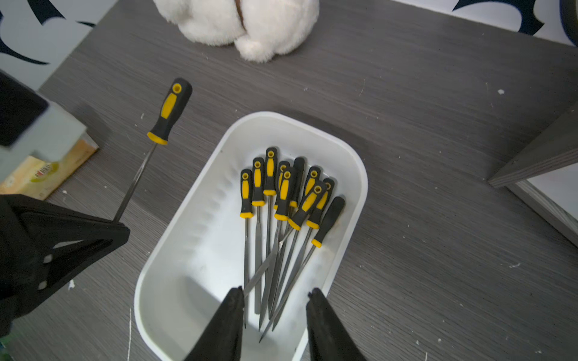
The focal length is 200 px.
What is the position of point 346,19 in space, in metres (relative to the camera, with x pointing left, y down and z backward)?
(-0.117, -0.261, -0.348)

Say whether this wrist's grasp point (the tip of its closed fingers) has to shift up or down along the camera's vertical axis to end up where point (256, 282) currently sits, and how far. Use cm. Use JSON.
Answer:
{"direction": "down", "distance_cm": 6.0}

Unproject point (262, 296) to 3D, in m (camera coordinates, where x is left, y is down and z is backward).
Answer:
(0.018, 0.125, -0.236)

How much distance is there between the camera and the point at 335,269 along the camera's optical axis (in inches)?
6.99

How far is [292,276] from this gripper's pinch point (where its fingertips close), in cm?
15.3

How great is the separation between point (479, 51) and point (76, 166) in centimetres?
63.8

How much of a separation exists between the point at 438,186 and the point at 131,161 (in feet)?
1.441

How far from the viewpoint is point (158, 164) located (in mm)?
314

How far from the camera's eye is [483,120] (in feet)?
0.871

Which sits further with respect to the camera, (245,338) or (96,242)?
(245,338)

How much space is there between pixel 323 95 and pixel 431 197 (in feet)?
0.635

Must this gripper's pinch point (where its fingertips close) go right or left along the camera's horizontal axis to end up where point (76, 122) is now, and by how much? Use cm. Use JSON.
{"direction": "left", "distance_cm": 12.6}

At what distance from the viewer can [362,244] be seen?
0.799 ft

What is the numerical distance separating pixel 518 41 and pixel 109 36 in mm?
714

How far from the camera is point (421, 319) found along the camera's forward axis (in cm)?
21.4

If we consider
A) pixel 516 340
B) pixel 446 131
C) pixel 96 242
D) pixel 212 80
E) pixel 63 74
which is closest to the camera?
pixel 96 242

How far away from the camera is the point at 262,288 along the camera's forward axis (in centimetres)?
24.1

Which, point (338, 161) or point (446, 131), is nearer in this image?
point (338, 161)

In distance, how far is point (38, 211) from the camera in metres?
0.139

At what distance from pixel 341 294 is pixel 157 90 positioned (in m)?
0.412

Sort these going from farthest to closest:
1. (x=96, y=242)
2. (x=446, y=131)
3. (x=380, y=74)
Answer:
1. (x=380, y=74)
2. (x=446, y=131)
3. (x=96, y=242)

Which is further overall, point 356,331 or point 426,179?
point 426,179

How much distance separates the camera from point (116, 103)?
1.188ft

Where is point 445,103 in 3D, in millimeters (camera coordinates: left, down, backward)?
(-233, -102, -280)

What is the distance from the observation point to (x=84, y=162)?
32.8cm

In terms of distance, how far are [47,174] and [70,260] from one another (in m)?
0.227

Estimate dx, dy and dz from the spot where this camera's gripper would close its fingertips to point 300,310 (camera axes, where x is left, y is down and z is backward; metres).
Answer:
(-0.024, 0.082, -0.131)
